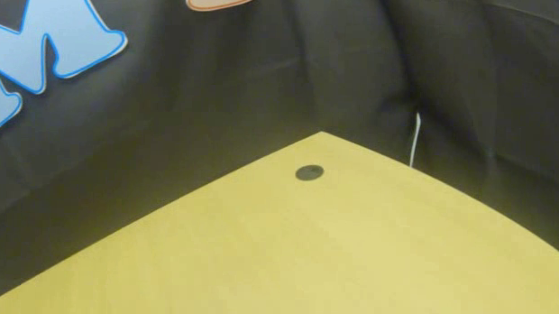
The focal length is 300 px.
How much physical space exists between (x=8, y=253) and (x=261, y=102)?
29.70 inches

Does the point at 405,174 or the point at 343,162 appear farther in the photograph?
the point at 343,162

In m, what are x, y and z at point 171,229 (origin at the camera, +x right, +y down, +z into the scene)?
(-0.210, 0.154, 0.538)

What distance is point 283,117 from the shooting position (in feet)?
2.333

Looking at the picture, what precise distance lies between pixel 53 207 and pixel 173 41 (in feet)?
1.531

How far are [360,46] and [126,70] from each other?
50.1 cm

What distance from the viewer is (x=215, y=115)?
625mm

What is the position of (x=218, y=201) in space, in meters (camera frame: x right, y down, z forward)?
(-0.122, 0.100, 0.586)

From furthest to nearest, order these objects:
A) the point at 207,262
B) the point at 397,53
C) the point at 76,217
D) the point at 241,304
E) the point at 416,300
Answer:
the point at 397,53 > the point at 76,217 > the point at 207,262 > the point at 241,304 > the point at 416,300

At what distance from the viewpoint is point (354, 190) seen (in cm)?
50.1

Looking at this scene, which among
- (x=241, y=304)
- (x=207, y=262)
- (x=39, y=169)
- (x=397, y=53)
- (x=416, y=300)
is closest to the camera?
(x=416, y=300)

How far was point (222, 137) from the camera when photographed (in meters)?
0.651

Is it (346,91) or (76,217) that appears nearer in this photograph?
(76,217)

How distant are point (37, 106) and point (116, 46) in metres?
0.200

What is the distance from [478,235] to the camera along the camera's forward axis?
0.330 m

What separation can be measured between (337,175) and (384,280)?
27.9cm

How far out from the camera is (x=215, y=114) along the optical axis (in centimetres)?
62.2

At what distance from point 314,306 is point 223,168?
1.482 ft

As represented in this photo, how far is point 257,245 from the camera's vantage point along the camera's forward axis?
0.427 m

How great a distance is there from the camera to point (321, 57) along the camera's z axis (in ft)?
2.204

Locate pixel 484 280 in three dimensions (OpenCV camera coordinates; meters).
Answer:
(0.250, 0.131, 0.263)

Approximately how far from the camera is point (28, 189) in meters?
0.475

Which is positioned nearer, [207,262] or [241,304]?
[241,304]
